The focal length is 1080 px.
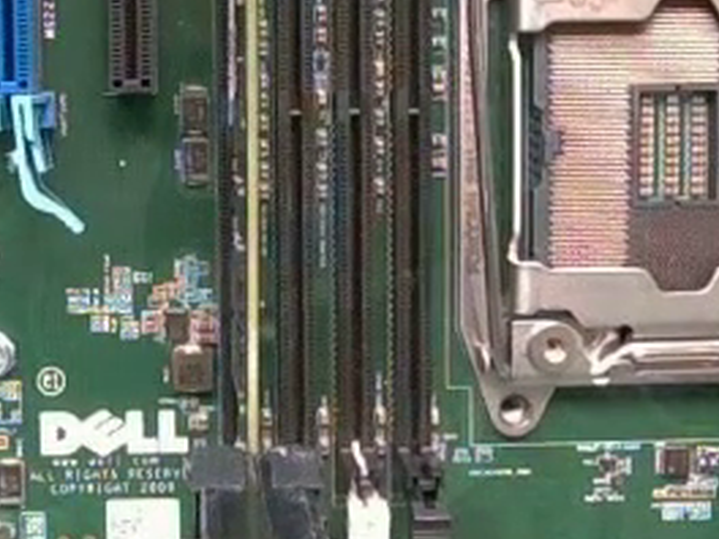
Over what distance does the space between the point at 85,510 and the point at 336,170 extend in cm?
7.6

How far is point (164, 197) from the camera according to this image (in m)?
0.187

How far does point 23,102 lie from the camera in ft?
0.551

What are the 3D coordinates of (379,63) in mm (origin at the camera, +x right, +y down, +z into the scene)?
(3, -36, 188)

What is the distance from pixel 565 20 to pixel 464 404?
0.231 feet

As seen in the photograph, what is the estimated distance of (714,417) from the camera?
0.211 m

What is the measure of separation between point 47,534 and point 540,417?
0.092 m

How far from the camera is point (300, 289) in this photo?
191mm

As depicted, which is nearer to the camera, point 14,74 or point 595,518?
point 14,74

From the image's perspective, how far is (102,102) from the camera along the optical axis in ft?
0.600

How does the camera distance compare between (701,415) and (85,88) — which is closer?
(85,88)

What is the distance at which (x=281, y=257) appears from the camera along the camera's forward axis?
0.621 feet

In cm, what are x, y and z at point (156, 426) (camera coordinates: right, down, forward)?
(-3.7, 2.8, 19.4)

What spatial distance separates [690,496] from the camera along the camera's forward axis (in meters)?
0.212

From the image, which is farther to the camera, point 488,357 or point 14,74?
point 488,357

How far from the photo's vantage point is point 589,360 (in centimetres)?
20.0

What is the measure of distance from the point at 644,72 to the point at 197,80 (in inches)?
3.10
